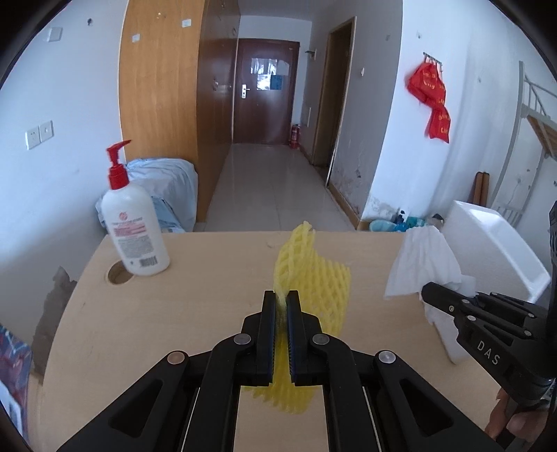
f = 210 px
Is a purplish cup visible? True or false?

false

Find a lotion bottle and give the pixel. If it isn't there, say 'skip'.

(134,229)

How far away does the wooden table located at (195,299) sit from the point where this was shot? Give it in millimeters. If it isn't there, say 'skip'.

261

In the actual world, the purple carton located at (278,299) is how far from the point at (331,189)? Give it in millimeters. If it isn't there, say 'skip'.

skip

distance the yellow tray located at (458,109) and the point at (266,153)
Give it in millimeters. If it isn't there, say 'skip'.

skip

